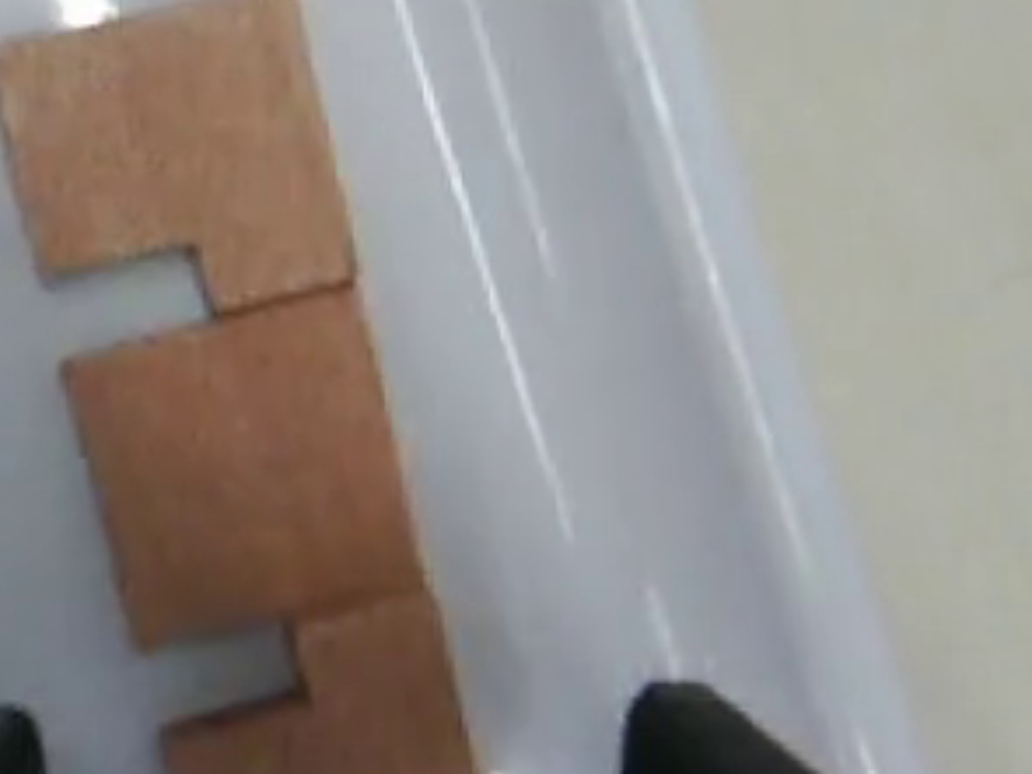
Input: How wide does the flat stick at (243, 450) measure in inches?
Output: roughly 1.0 inches
